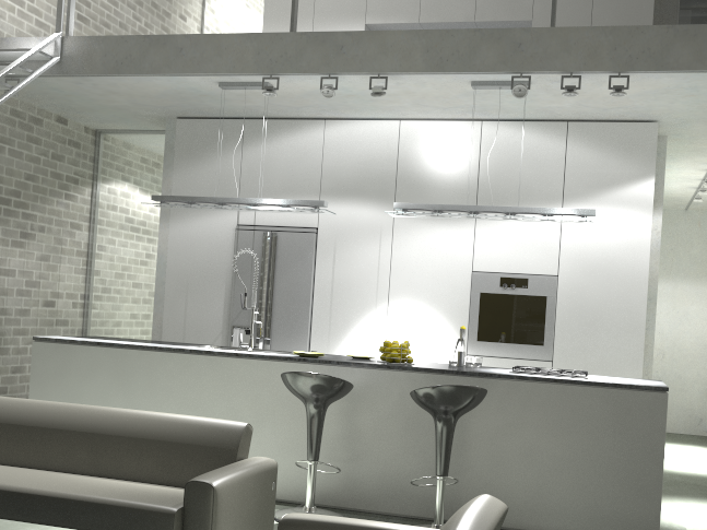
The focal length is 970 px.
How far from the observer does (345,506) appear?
632cm

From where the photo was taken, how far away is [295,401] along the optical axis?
646 centimetres

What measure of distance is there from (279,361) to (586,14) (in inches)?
222

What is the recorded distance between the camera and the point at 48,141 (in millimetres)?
9040

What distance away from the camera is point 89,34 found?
380 inches

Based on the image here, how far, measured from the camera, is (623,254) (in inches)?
308

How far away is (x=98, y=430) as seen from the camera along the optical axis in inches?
195

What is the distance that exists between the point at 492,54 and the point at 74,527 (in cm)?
420

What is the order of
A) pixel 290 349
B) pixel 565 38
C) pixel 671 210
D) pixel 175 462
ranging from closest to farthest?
1. pixel 175 462
2. pixel 565 38
3. pixel 290 349
4. pixel 671 210

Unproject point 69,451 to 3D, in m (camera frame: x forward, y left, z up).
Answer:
(4.94, 1.47, -0.97)

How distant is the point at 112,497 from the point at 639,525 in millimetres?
3294

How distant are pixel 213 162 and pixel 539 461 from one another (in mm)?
4264

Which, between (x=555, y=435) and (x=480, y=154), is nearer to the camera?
(x=555, y=435)

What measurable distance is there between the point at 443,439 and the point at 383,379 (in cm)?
77

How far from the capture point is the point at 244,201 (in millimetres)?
7340

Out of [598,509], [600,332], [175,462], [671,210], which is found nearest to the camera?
[175,462]

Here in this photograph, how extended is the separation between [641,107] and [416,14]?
381cm

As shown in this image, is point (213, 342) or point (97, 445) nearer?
point (97, 445)

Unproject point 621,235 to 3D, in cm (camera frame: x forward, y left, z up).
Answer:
(783, -214, 23)

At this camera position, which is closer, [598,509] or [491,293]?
[598,509]

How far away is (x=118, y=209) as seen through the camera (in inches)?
383

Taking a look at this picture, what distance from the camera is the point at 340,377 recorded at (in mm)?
6390

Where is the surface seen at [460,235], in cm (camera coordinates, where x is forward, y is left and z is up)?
(817, -90, 24)
